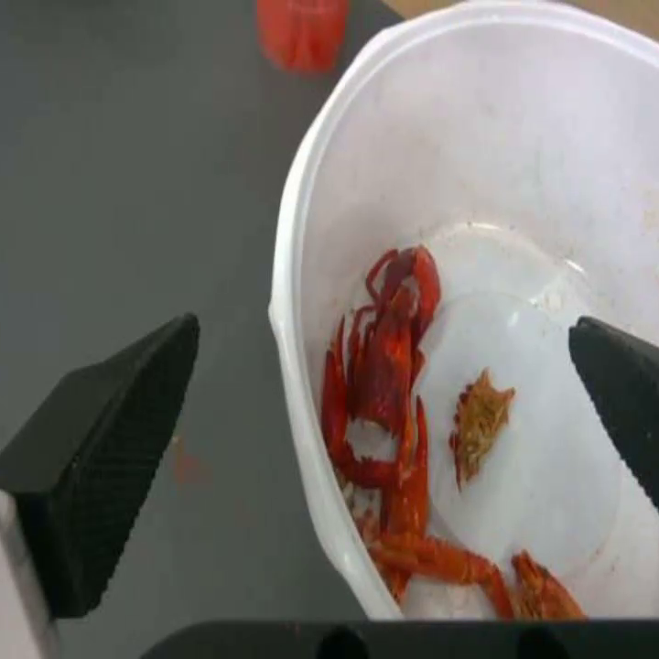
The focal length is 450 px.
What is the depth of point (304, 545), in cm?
18.3
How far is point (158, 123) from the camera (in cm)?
25.1
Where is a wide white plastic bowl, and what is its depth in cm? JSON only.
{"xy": [575, 172], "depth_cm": 23.0}
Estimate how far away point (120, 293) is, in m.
0.209
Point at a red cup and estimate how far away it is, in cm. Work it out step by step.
Position in the image: (300, 30)
Opposite edges: (259, 36), (343, 36)
Size in the image = 343 - 259 = 84 px
Actual size ≈ 5.4 cm
Distance = focal length · actual size / size in the image = 450 · 5.4 / 84 = 28.9 cm
